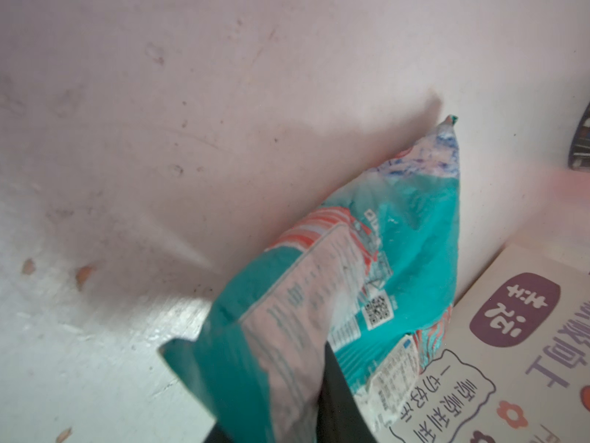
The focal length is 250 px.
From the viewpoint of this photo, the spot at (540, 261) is 8.5 inches away.
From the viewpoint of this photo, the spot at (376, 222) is 3.7 inches away.
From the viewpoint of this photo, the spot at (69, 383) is 3.2 inches away.
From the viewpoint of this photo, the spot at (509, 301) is 8.2 inches away.
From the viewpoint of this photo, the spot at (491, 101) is 5.7 inches away.
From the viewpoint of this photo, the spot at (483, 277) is 9.1 inches away.
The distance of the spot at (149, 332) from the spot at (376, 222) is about 3.6 inches.
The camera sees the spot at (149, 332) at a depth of 3.5 inches.
